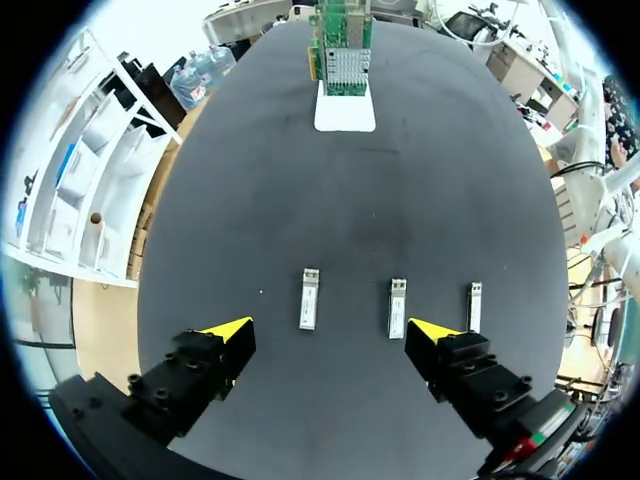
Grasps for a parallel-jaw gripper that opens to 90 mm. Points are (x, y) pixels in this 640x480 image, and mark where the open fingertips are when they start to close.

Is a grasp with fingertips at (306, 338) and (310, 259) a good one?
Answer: Yes

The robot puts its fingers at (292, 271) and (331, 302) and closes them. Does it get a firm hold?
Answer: No

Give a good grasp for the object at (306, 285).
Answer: [[303, 340], [318, 257]]

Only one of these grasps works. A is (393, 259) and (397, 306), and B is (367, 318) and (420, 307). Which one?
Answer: B

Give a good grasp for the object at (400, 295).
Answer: [[377, 308], [412, 308]]

